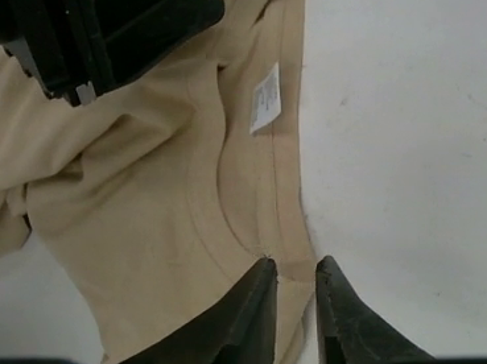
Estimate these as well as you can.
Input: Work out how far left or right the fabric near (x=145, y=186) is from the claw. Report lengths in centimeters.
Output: left 9.0 cm
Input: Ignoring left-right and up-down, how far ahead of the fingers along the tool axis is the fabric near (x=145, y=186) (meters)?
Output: approx. 0.116 m
